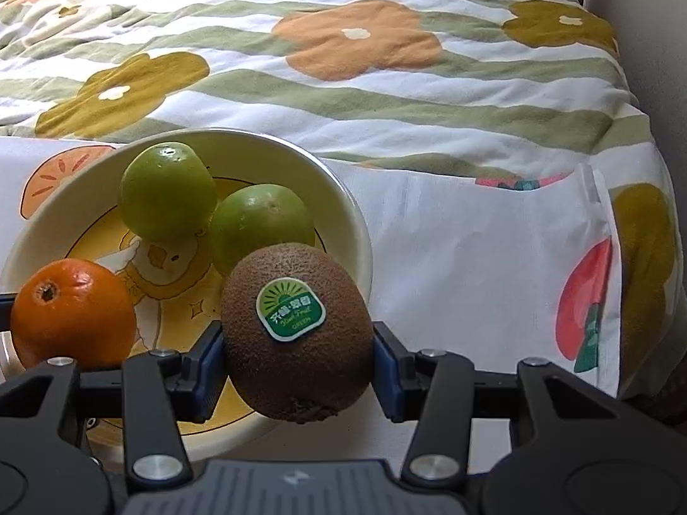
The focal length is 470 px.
Operator: From the camera's view, the space between the orange at 74,315 and the brown kiwi lies on which side of the brown kiwi, left or right?
Robot: left
Operator: To grab the orange at 74,315 from the side while staying clear of the brown kiwi, approach from its right or left side, camera's view?
Robot: left
